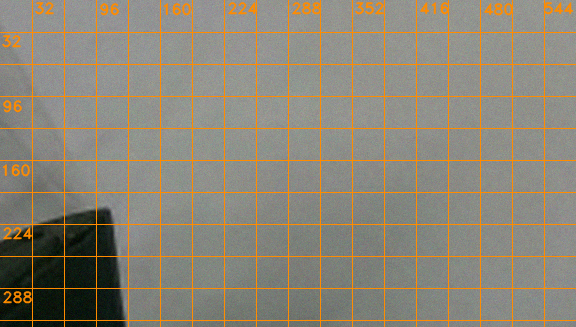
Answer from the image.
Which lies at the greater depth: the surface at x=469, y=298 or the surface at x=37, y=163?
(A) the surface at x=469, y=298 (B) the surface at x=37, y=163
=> B
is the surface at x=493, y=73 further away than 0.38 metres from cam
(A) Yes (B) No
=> B
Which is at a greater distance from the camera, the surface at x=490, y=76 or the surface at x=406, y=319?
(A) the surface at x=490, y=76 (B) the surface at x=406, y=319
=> A
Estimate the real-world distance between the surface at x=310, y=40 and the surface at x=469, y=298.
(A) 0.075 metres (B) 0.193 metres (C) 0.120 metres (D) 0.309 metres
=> A
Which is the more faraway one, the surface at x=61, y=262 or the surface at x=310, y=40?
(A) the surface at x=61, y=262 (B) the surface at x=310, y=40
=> B
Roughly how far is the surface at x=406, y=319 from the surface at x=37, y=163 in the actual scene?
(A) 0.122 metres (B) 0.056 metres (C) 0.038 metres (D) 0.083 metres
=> D
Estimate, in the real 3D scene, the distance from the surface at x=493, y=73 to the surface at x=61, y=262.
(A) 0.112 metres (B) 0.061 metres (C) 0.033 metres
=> A
